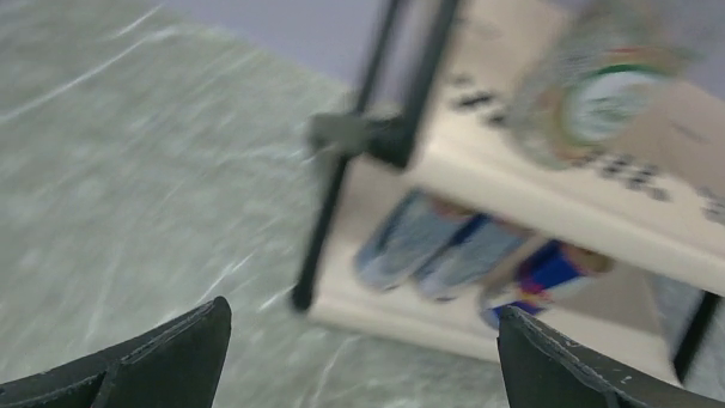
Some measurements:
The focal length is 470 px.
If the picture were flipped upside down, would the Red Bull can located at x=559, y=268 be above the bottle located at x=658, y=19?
Yes.
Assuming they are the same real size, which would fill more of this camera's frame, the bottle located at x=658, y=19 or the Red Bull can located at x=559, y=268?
The bottle.
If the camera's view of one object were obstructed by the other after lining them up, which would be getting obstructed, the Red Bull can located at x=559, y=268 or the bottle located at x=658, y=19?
The Red Bull can.
